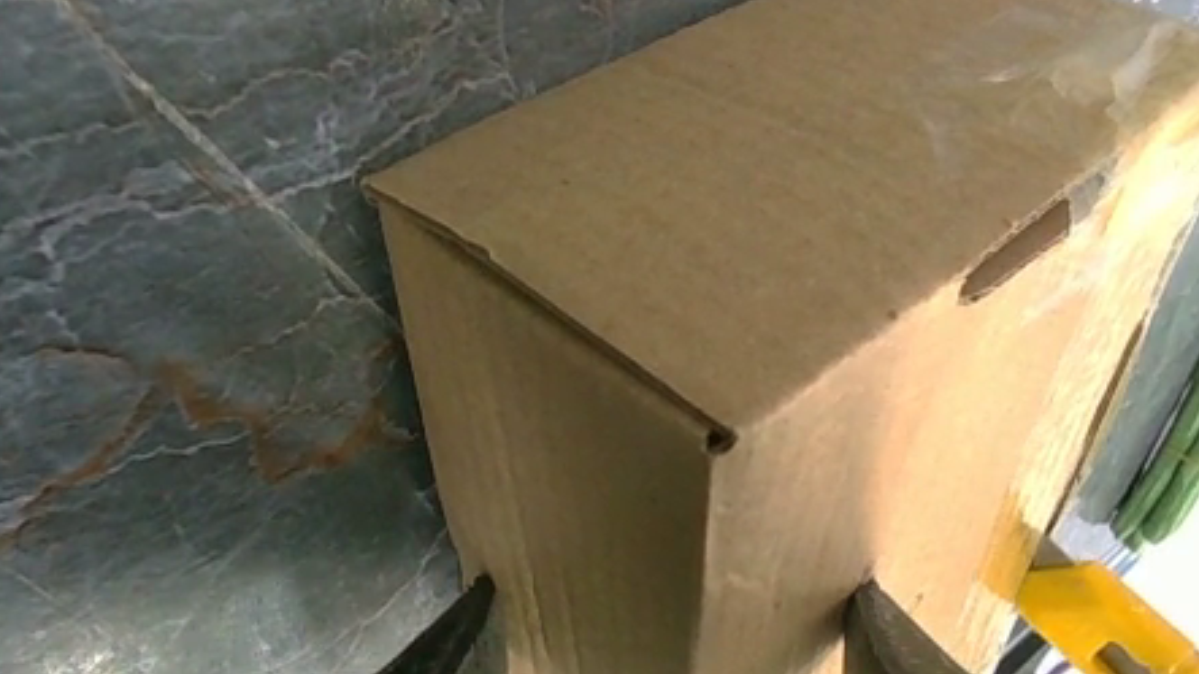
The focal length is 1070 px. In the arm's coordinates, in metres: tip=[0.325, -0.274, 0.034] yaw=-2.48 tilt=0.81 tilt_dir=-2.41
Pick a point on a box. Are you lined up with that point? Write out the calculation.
Box: pixel (778, 299)
Where the gripper would land if lowered vertically: (674, 609)
Gap right in the image ≈ -0.004 m
Gap up in the image ≈ 0.066 m
Image right, in the arm's axes = (cos(yaw), sin(yaw)) = (cos(-2.48), sin(-2.48)) = (-0.789, -0.614)
Image up, in the arm's axes = (-sin(yaw), cos(yaw)) = (0.614, -0.789)
Move = gap right × image right + gap up × image up = -0.004 × (-0.789, -0.614) + 0.066 × (0.614, -0.789) = (0.044, -0.050) m
Goal = tip + move = (0.325, -0.274) + (0.044, -0.050) = (0.369, -0.324) m
Length of the move = √(0.044² + (-0.050)²) = 0.067 m
Lined up (within 0.02 m)? 0.067 ≥ 0.02, so no
